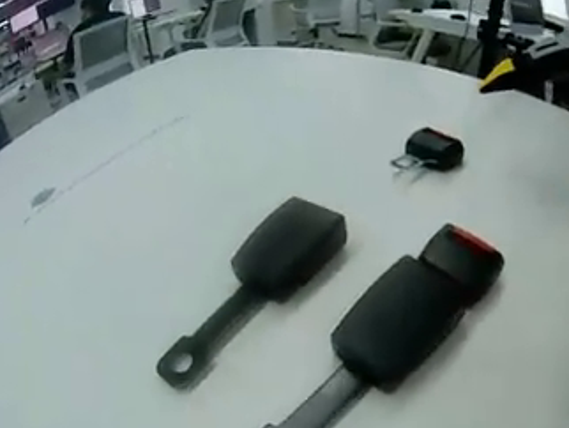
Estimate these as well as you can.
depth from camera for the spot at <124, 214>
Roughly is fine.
34 centimeters

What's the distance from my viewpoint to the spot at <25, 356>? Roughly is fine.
21 centimeters

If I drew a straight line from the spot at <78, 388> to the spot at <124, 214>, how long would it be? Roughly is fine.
18 centimeters

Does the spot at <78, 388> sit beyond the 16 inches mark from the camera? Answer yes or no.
No

